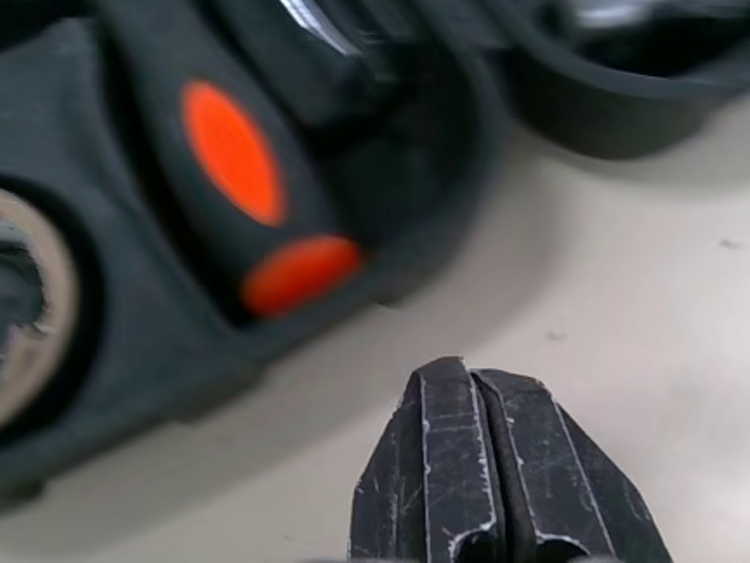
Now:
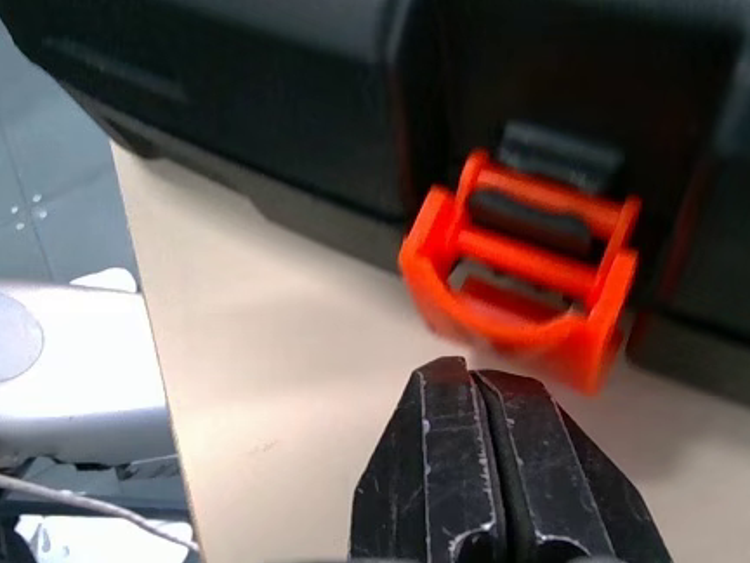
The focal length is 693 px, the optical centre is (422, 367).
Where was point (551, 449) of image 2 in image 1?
on the gripper
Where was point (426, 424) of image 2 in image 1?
on the gripper
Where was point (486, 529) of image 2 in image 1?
on the gripper
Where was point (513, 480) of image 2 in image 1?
on the gripper
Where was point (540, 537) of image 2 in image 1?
on the gripper
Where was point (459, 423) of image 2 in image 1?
on the gripper
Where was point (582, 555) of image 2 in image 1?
on the gripper
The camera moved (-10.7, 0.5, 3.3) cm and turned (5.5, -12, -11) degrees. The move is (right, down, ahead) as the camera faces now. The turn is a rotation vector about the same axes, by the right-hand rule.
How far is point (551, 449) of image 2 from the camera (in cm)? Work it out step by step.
Match in image 1: it moves with the camera, so can't triangulate
Estimated depth ≈ 7.6 cm
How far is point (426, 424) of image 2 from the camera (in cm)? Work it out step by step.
Match in image 1: it moves with the camera, so can't triangulate
Estimated depth ≈ 8.0 cm
